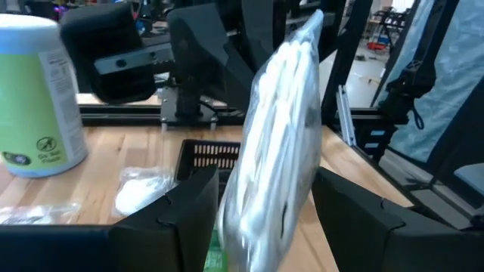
The alignment correction needed for the white lid in the gripper frame is 10.7 inches to the left and 3.0 inches up.
Depth-wise, along the approach, the white lid lies in front of the fingers by 8.8 inches.
